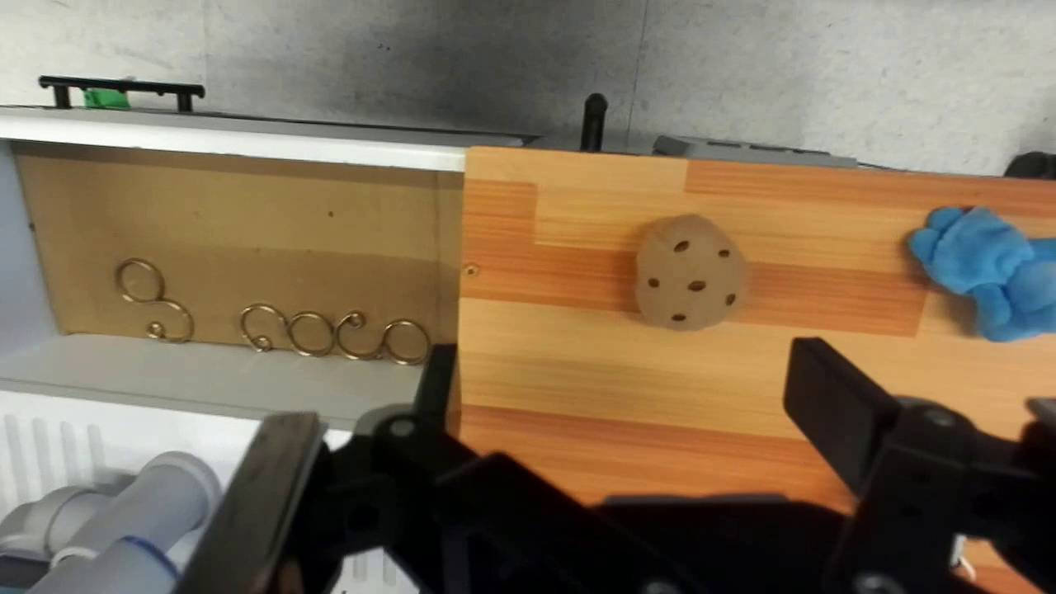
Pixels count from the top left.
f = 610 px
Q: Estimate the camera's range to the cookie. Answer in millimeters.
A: 285
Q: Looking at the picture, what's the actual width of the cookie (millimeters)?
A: 51
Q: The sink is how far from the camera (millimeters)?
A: 413
